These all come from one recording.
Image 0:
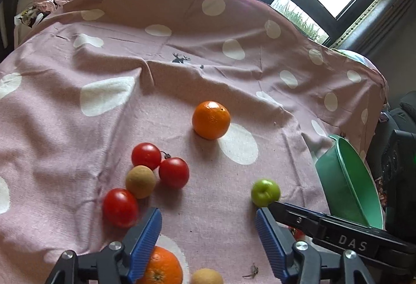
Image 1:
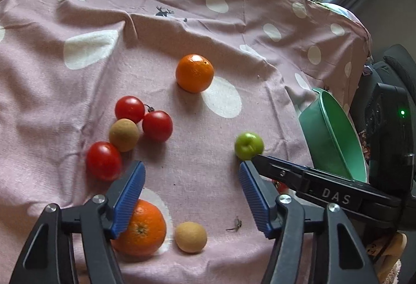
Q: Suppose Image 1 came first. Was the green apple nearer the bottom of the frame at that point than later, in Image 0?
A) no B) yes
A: A)
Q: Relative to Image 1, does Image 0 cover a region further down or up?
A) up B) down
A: A)
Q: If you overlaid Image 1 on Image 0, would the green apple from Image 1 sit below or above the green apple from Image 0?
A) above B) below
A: A)
